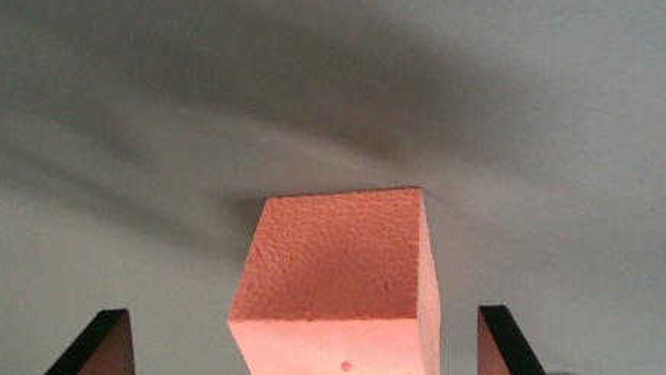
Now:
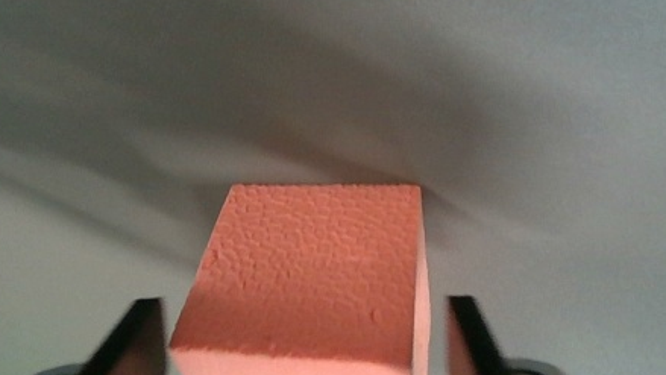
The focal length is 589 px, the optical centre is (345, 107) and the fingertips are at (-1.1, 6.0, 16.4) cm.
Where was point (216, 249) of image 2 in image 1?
[258, 247]
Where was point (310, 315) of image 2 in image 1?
[337, 289]
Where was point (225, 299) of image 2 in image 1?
[268, 283]
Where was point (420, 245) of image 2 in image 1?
[424, 233]
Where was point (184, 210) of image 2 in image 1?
[229, 221]
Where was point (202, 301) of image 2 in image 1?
[250, 285]
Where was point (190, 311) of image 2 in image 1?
[240, 294]
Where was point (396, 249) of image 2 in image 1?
[403, 237]
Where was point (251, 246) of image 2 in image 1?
[286, 243]
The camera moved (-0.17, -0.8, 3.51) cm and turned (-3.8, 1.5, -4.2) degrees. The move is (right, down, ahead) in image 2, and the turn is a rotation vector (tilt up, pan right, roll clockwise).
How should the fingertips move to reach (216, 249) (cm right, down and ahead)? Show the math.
In image 1: (258, 247)
Lens distortion: small
With the camera's turn undone = (258, 247) rotated by (3.8, -1.5, 4.2) degrees = (235, 200)
Shift in y = 200 − 249 = -49 px
Pixels from centre = 200 − 107 = 93 px
Depth = (focal length × move down − pixels from centre × move ahead) / shift = (589 × (-0.8) − 93 × 3.51) / (-49) = (-471.2 − 326.43) / (-49) = -797.63 / (-49) = 16.3 cm
Right of the camera = (x − centre x) × depth / focal length = (216 − 345) × 16.3 / 589 = -3.6 cm
Down from the camera = (y − centre y) × depth / focal length = (249 − 107) × 16.3 / 589 = 3.9 cm
From the fingertips = (right, down, depth) − fingertips = (-3.6, 3.9, 16.3) − (-1.1, 6.0, 16.4) = (-2.5, -2.1, -0.1) cm
Between the fingers? no
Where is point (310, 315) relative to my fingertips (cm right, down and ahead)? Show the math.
In image 1: (337, 289)
Lens distortion: small
With the camera's turn undone = (337, 289) rotated by (3.8, -1.5, 4.2) degrees = (310, 246)
Shift in y = 246 − 315 = -69 px
Pixels from centre = 246 − 107 = 139 px
Depth = (focal length × move down − pixels from centre × move ahead) / shift = (589 × (-0.8) − 139 × 3.51) / (-69) = (-471.2 − 487.89) / (-69) = -959.09 / (-69) = 13.9 cm
Right of the camera = (x − centre x) × depth / focal length = (310 − 345) × 13.9 / 589 = -0.8 cm
Down from the camera = (y − centre y) × depth / focal length = (315 − 107) × 13.9 / 589 = 4.9 cm
From the fingertips = (right, down, depth) − fingertips = (-0.8, 4.9, 13.9) − (-1.1, 6.0, 16.4) = (0.3, -1.1, -2.5) cm
Between the fingers? maybe
